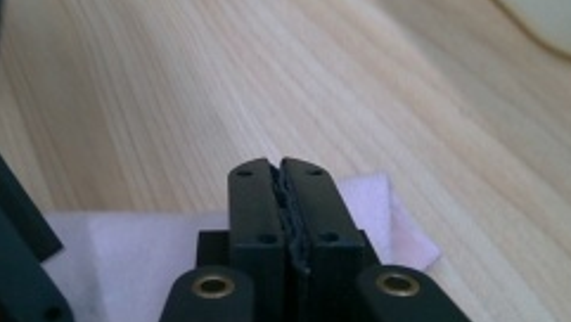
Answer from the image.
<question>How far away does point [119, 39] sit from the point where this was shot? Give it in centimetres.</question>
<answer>16.7</answer>
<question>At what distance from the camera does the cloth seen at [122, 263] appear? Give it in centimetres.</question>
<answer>10.3</answer>
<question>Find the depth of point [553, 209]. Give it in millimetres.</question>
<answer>156</answer>
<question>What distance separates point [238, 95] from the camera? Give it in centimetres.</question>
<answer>16.1</answer>
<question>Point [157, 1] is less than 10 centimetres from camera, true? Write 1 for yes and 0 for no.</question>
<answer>0</answer>
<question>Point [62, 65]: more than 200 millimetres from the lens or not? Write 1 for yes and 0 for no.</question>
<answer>0</answer>
